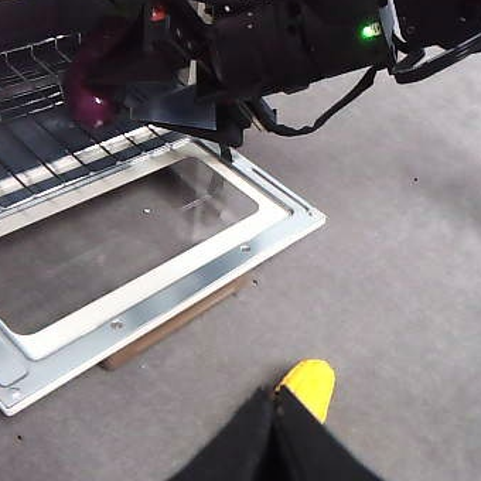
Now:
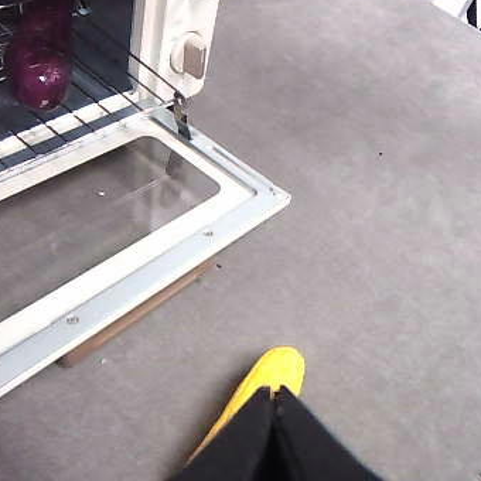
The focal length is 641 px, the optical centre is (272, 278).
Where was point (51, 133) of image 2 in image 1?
[104, 153]
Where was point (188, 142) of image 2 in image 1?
[230, 164]
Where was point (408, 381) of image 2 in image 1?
[436, 399]
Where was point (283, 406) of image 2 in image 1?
on the gripper
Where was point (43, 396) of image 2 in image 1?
[86, 397]
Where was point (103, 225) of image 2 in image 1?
[148, 240]
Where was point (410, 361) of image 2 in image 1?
[440, 380]
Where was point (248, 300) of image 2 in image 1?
[282, 315]
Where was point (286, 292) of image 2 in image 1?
[319, 308]
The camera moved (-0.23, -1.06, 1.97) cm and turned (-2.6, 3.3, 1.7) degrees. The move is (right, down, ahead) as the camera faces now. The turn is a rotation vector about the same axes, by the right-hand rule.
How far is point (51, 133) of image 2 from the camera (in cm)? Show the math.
Same point in image 1: (104, 153)
Lens distortion: small
Without the rotation = (104, 153) rotated by (2.6, -3.3, -1.7) degrees = (58, 126)
Shift in x = 58 - 51 = 7 px, too small to triangulate
Estimated depth ~ 49.7 cm
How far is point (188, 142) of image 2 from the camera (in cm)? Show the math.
Same point in image 1: (230, 164)
Lens distortion: small
Without the rotation = (230, 164) rotated by (2.6, -3.3, -1.7) degrees = (188, 135)
Shift in y = 135 - 142 = -7 px, too small to triangulate
Estimated depth ~ 53.1 cm
